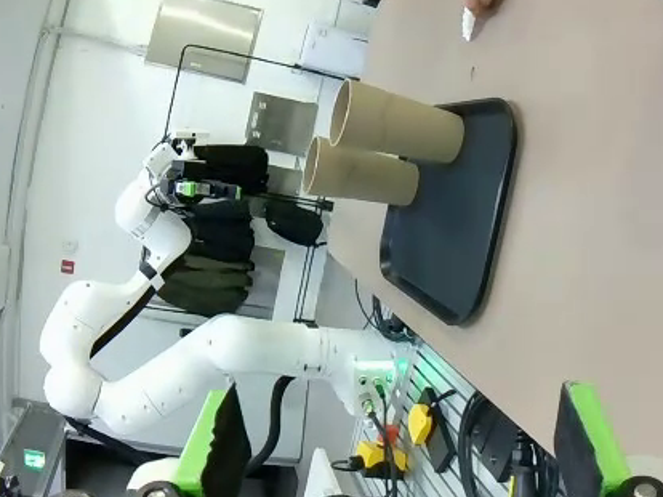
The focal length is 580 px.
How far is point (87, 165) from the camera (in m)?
4.036
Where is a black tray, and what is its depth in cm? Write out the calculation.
Position in the image: (437, 246)
Endpoints: (424, 304), (472, 102)
Size in the image = sqrt((472 - 424)^2 + (304 - 102)^2) = 208 px
True size ≈ 26.5 cm
Distance = focal length * true size / size in the image = 580 * 26.5 / 208 = 73.9 cm
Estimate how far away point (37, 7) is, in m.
3.185
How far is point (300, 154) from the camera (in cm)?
449.2
